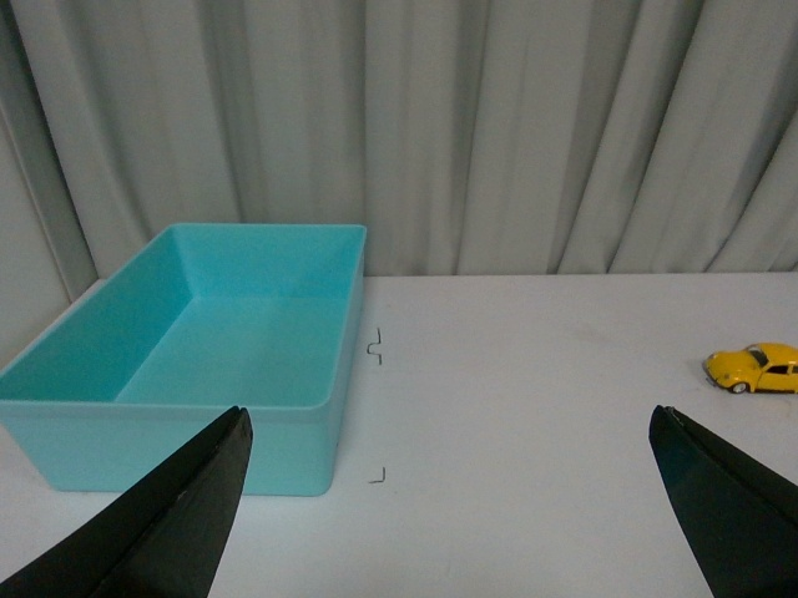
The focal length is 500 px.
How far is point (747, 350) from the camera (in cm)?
48.5
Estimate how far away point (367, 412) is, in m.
0.460
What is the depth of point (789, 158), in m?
0.579
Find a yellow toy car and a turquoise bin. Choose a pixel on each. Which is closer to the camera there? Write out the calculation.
Yellow toy car: pixel (766, 366), depth ≈ 45.8 cm
Turquoise bin: pixel (222, 317), depth ≈ 59.6 cm
Comparison: 45.8 < 59.6
Closer to the camera: yellow toy car
